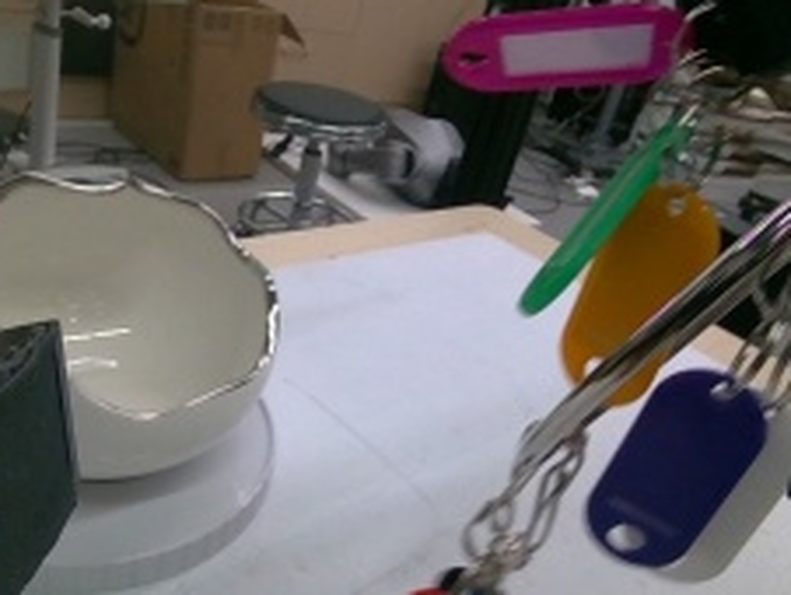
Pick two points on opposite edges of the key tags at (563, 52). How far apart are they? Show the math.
Physical size ≈ 1.5 cm
Endpoints: (560, 8), (566, 85)
Size in the image = √((566 - 560)² + (85 - 8)²) = 77 px
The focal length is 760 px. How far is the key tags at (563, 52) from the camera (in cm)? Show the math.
Depth = focal length × physical size / size in the image = 760 × 1.5 / 77 = 14.8 cm
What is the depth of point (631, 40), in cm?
15.3
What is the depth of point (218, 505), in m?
0.314
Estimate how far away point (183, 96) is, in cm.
225.7
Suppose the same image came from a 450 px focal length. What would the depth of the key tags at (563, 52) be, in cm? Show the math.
Depth = focal length × physical size / size in the image = 450 × 1.5 / 77 = 8.8 cm
